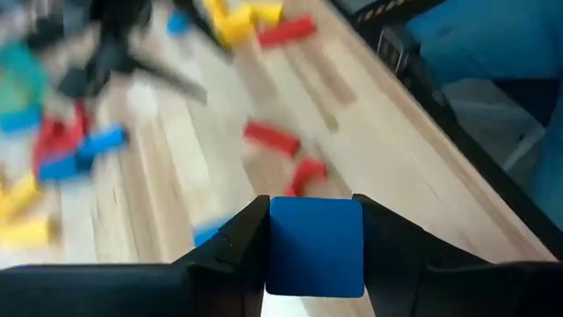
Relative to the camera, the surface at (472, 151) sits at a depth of 12.5 inches.
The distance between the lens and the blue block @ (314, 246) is 3.4 inches.
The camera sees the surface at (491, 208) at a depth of 11.4 inches.
